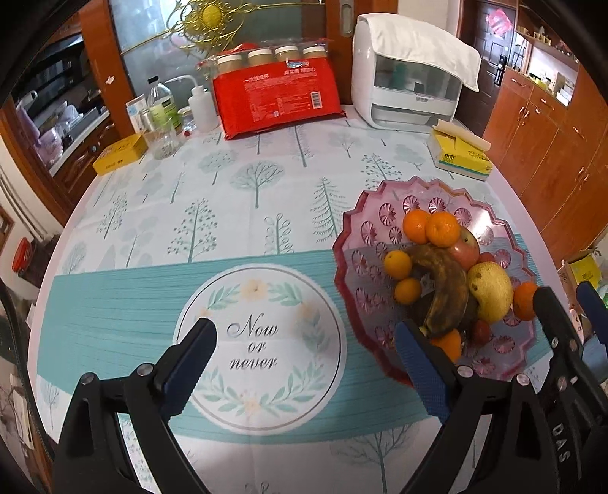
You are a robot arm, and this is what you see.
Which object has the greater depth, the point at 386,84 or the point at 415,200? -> point at 386,84
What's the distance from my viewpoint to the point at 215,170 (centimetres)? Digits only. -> 41.5
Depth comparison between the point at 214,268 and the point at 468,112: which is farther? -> point at 468,112
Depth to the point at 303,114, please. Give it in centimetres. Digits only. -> 46.5
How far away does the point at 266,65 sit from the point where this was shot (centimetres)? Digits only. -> 37.2
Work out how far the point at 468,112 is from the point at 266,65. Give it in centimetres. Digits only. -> 308.1
